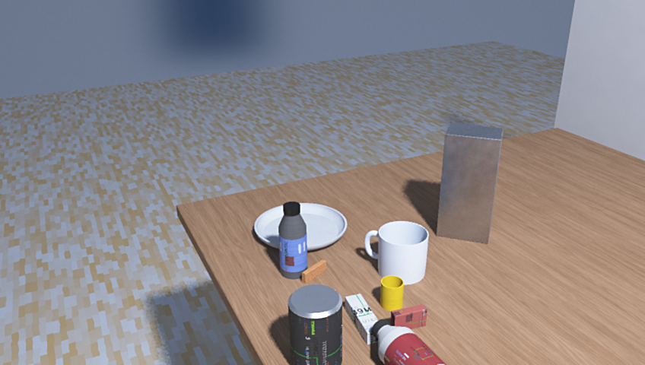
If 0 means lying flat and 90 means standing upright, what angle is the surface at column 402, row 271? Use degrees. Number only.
89
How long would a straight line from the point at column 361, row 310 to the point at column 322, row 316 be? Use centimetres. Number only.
16.0
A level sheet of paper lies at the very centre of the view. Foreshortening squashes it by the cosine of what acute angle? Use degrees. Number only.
65
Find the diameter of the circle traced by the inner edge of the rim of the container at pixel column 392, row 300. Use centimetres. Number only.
3.4
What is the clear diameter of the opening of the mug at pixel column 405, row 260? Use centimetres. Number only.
8.4
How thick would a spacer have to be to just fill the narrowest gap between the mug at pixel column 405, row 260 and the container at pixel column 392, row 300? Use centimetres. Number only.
4.0
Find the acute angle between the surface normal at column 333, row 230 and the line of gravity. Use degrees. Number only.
0
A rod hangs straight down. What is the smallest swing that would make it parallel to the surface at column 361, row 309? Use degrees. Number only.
90
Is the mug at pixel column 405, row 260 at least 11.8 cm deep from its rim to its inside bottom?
nope
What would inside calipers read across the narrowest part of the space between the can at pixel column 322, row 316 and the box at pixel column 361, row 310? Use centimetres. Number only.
4.6
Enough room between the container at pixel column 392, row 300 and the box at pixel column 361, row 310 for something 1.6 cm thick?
yep
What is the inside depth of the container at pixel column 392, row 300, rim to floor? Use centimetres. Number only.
4.1
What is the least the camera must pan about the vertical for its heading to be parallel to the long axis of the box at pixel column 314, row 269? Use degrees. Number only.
41
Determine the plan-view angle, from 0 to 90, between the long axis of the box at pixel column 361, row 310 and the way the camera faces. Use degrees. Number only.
18
